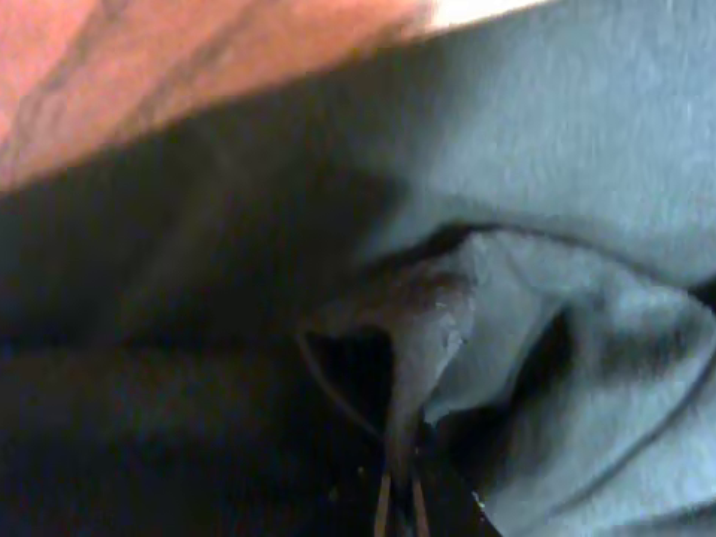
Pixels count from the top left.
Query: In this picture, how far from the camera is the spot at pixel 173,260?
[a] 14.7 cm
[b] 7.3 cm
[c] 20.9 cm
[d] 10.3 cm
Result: [d] 10.3 cm
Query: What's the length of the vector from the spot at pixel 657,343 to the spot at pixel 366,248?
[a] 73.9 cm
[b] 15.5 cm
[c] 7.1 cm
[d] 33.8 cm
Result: [c] 7.1 cm
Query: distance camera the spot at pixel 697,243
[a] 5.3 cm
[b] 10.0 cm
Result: [b] 10.0 cm
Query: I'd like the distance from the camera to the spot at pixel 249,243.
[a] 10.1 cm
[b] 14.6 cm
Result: [a] 10.1 cm
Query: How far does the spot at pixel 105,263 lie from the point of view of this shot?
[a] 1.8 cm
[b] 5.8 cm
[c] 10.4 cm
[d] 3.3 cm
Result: [c] 10.4 cm
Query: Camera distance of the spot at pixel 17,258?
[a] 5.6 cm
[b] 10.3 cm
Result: [b] 10.3 cm
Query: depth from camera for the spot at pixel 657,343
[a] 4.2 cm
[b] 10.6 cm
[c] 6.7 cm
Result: [b] 10.6 cm
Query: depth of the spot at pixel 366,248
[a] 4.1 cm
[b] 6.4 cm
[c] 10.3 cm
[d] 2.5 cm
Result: [c] 10.3 cm
